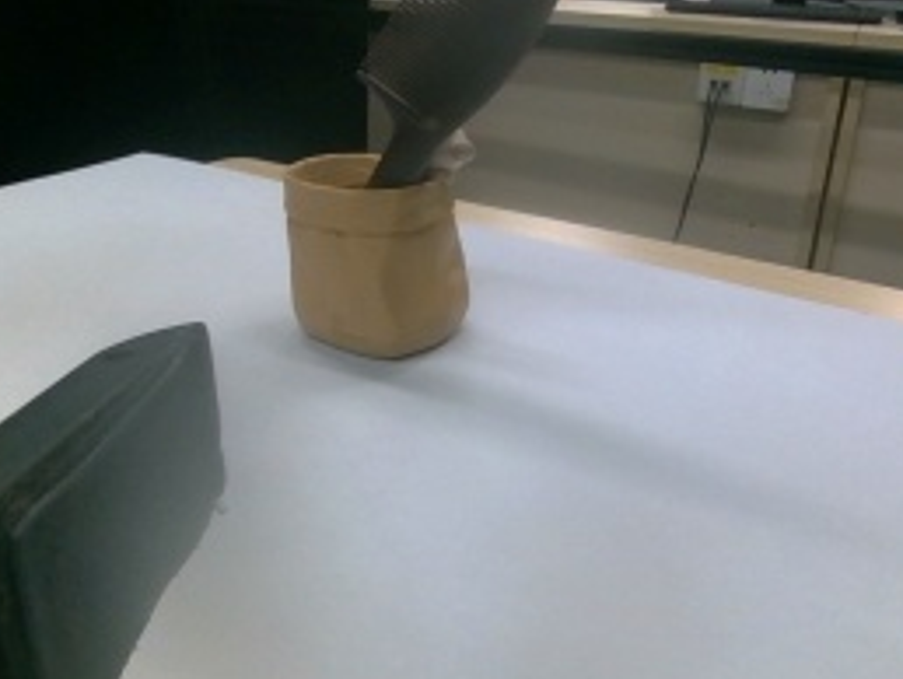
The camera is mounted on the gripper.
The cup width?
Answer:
Around 3.0 inches
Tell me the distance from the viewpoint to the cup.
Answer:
Around 12.6 inches
